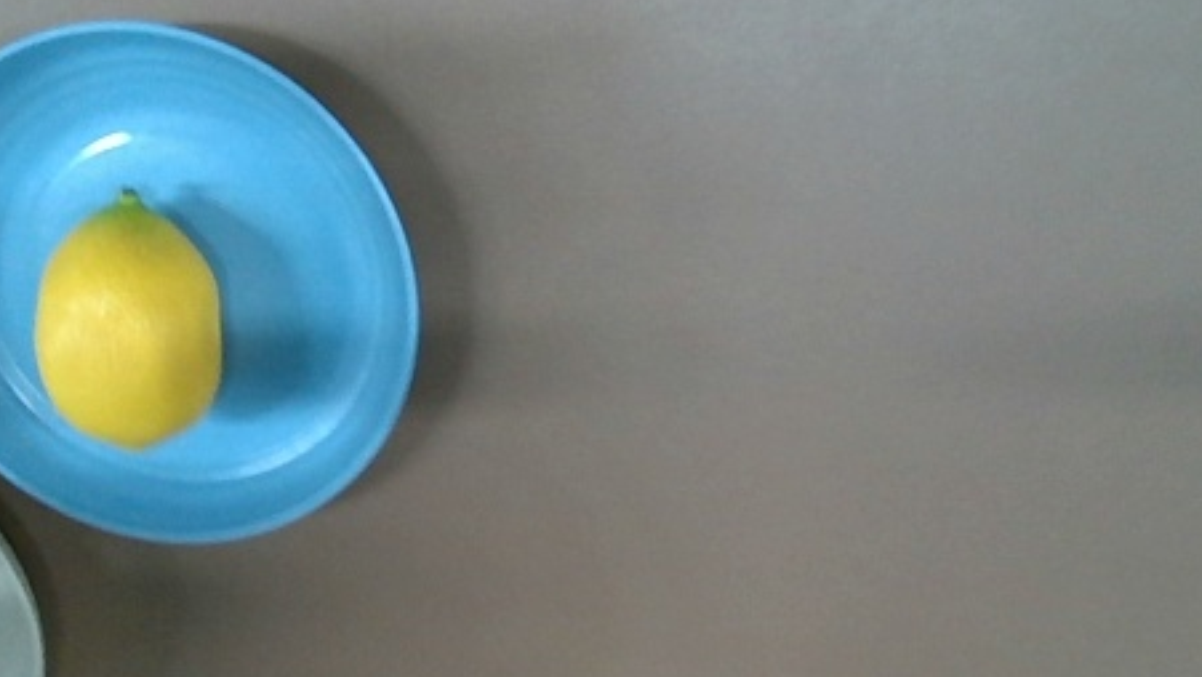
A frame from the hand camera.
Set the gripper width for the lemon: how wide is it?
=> 7.3 centimeters
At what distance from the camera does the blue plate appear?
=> 37.4 centimeters
